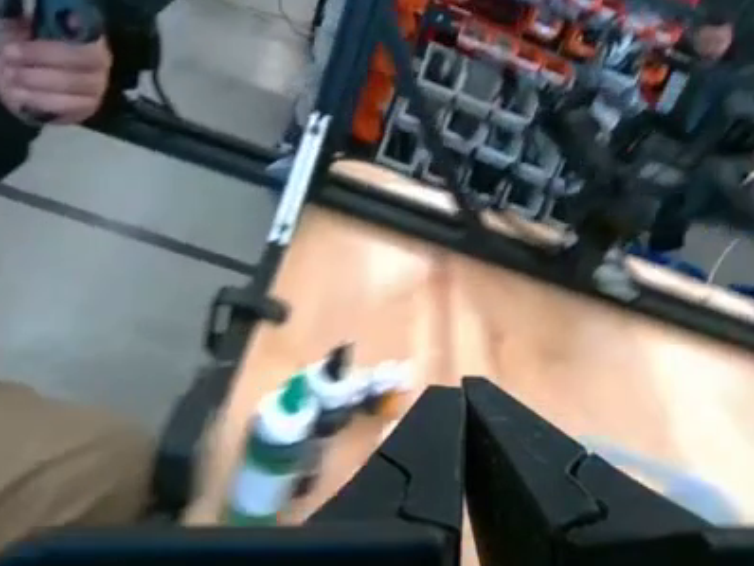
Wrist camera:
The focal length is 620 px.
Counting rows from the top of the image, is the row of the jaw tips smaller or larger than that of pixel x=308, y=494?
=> smaller
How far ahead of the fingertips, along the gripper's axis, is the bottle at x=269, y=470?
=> approximately 0.184m
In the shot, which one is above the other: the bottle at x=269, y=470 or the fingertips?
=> the fingertips
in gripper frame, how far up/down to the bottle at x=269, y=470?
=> 0.149m down
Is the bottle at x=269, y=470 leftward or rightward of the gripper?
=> left
